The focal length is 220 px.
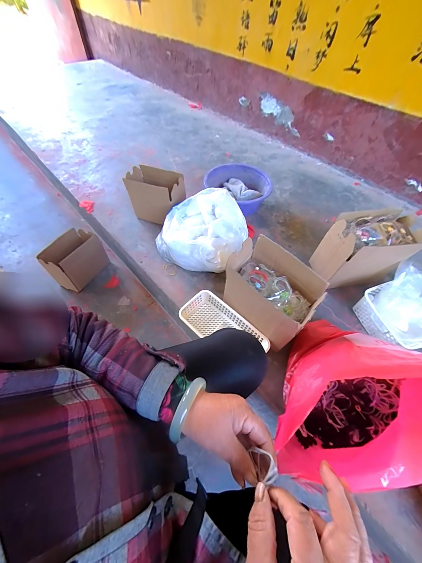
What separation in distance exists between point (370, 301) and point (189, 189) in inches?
35.97

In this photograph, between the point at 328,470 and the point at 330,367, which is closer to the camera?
the point at 328,470

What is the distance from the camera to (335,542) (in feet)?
0.553

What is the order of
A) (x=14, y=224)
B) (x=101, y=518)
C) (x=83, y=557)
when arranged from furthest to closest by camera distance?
(x=14, y=224) > (x=101, y=518) > (x=83, y=557)

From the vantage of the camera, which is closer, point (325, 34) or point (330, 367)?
point (330, 367)

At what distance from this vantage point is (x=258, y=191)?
100.3 centimetres

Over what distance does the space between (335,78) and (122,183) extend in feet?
3.571

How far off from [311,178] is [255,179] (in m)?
0.367

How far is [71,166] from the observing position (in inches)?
48.54

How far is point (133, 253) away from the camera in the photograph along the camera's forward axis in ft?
2.849

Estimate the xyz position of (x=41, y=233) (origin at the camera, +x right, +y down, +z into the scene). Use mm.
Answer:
(-890, -251, 1157)

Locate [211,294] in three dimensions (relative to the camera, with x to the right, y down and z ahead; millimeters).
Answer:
(3, 42, 712)

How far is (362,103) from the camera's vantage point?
99.3 centimetres

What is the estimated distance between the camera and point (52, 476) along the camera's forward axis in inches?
6.31

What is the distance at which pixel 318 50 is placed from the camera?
0.989m

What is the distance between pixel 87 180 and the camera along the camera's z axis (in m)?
1.164

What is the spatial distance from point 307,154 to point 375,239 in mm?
890

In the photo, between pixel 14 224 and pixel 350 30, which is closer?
pixel 350 30

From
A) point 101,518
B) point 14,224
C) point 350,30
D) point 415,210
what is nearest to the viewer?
point 101,518

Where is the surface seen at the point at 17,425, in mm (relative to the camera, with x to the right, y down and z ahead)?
(-140, 105, 159)

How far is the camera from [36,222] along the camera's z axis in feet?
4.031

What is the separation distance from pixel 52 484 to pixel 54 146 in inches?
70.80

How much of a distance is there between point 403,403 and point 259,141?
1.453 metres
